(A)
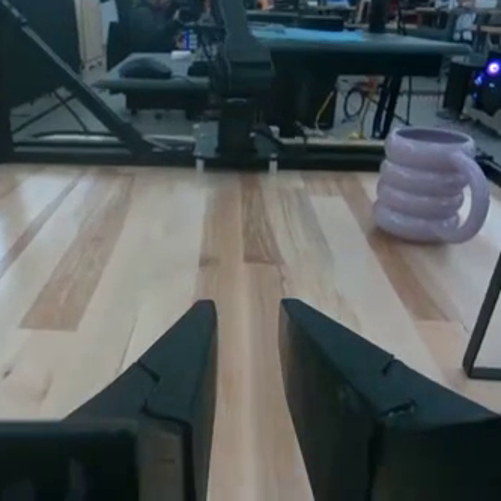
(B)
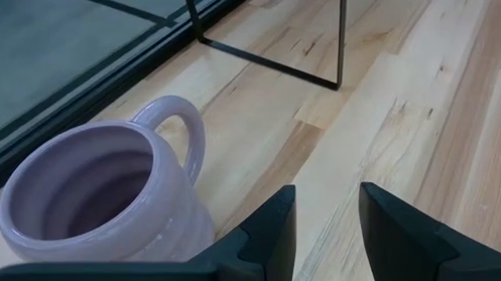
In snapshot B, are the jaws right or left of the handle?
right

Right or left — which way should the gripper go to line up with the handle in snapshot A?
right

